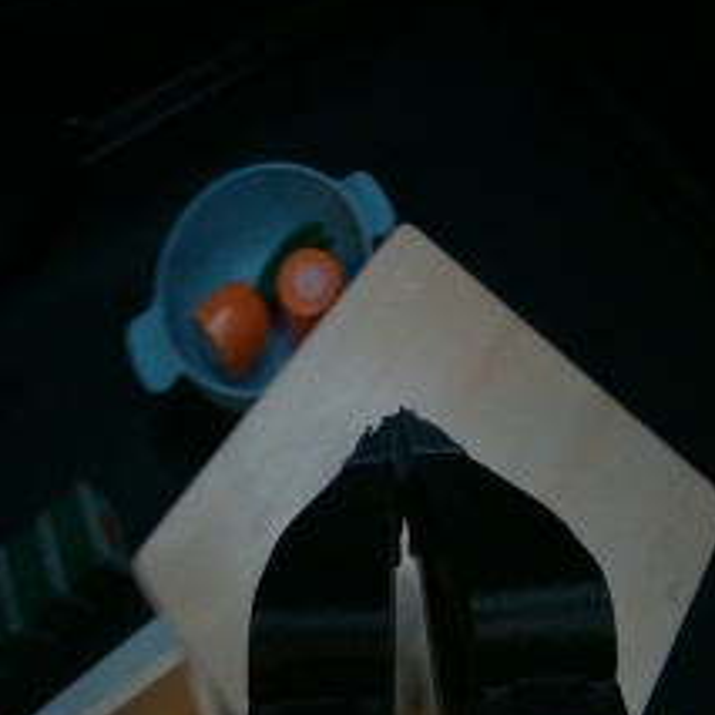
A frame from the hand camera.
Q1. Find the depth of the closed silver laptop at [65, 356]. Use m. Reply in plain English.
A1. This image doesn't seem to have a closed silver laptop in it.

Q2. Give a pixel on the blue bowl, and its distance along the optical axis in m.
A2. [196, 240], 0.329 meters

